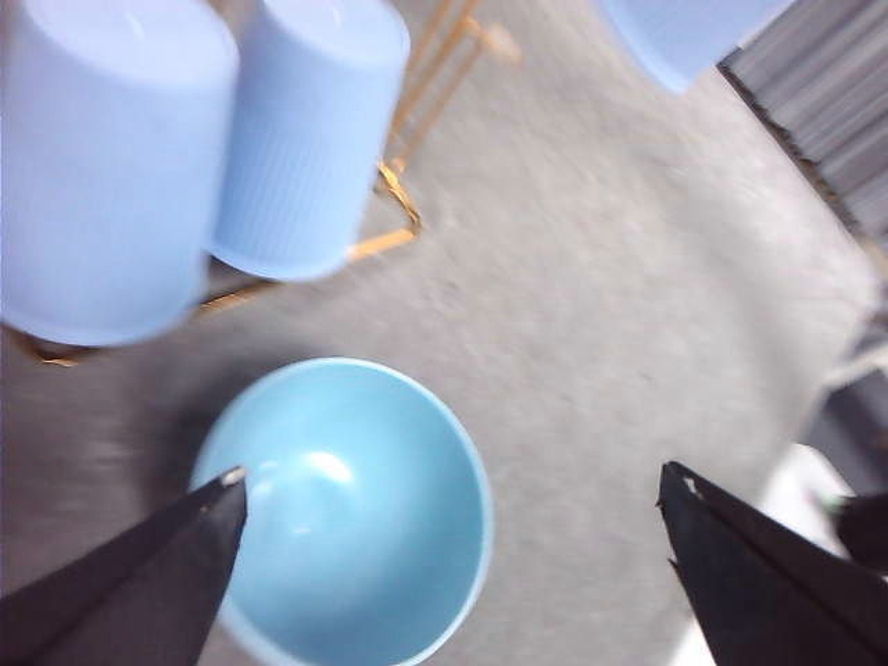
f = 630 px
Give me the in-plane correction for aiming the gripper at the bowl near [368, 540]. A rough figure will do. left 4 cm / down 12 cm
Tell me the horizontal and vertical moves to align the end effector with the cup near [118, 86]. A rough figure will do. left 9 cm / up 7 cm
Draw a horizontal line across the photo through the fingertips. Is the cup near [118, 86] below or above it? above
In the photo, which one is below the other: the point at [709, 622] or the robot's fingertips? the point at [709, 622]
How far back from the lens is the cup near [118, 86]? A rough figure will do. 17 cm
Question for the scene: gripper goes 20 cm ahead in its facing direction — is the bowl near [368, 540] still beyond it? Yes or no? no
